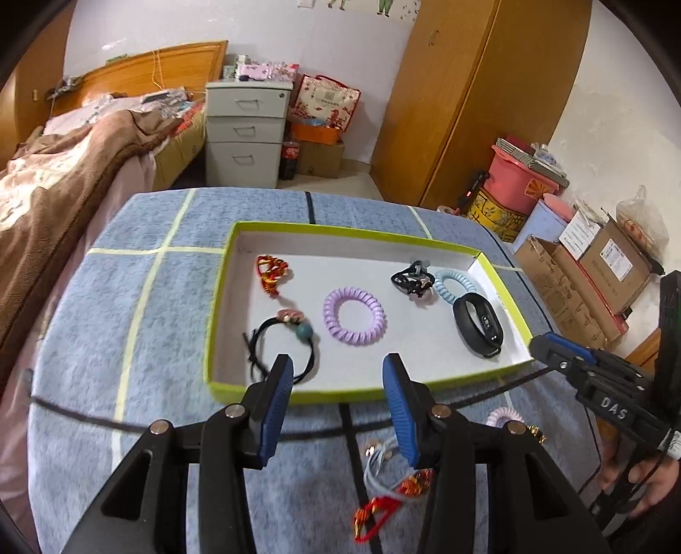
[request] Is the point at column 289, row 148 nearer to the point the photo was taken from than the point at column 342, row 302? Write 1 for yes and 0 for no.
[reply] 0
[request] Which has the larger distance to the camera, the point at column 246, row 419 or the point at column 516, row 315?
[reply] point at column 516, row 315
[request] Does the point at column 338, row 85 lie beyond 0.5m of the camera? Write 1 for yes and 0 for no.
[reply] 1
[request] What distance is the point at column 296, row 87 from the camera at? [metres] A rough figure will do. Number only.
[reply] 1.10
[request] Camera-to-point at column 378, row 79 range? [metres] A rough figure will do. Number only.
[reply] 1.19
